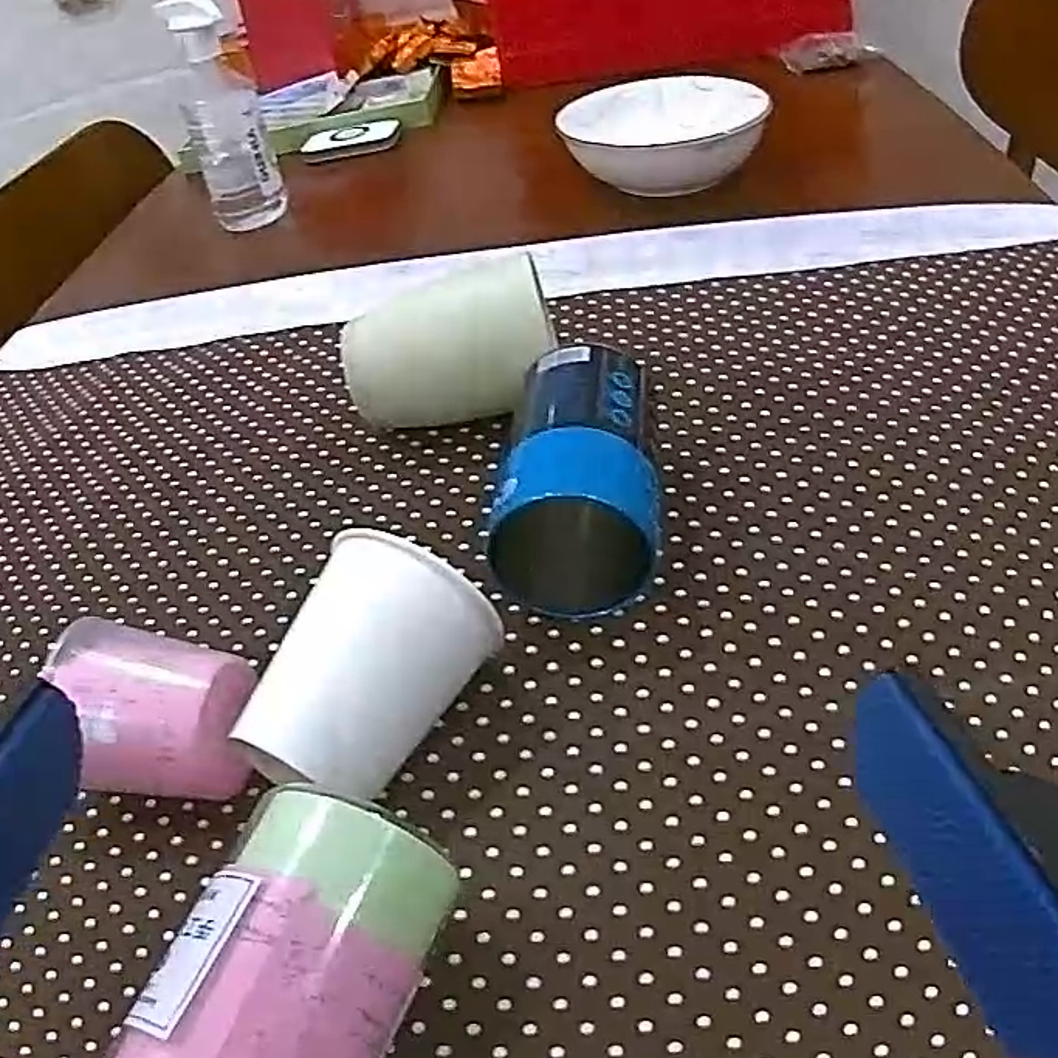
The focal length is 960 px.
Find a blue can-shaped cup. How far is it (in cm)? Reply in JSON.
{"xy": [575, 535], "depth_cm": 35.8}
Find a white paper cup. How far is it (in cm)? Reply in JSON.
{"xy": [394, 632], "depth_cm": 32.0}
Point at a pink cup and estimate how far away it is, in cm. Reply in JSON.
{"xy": [152, 702], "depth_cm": 31.6}
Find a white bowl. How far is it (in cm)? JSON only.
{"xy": [687, 151], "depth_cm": 65.7}
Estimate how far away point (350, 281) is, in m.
0.683
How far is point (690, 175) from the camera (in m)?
0.678
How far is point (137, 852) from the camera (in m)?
0.323
